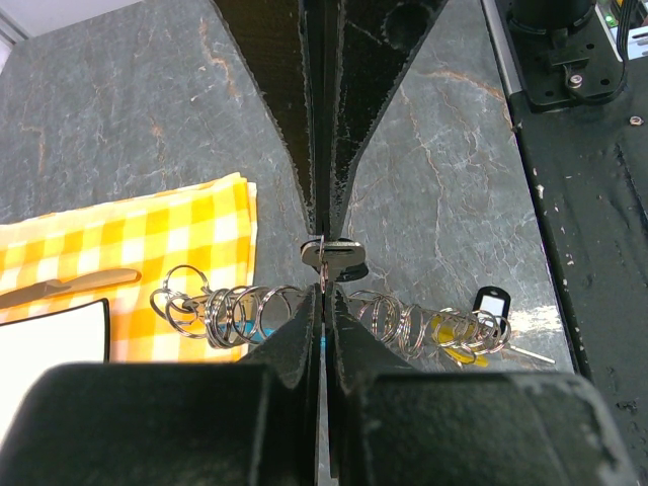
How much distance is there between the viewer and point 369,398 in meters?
0.033

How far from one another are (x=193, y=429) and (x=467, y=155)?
0.335 m

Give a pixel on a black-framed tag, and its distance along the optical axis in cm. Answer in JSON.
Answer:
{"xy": [489, 303], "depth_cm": 27.1}

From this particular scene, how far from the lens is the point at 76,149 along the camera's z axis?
19.08 inches

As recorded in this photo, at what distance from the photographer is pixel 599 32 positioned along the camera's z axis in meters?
0.326

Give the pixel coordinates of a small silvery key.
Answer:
[343,259]

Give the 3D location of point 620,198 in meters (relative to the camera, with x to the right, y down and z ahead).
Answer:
(0.206, -0.032, 0.278)

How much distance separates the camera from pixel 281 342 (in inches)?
3.61

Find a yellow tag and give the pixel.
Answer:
[447, 333]

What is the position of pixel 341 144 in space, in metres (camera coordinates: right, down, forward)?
(0.003, -0.024, 0.097)

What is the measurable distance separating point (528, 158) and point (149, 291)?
1.125ft

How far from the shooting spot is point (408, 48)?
72 mm

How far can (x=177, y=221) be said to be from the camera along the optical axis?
382 millimetres

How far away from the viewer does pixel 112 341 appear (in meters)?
0.347

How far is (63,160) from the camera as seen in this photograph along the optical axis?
48.3 centimetres

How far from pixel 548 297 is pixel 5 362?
0.457 meters

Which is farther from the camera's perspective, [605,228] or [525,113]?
[525,113]

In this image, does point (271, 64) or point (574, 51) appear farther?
point (574, 51)

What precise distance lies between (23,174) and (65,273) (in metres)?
0.193
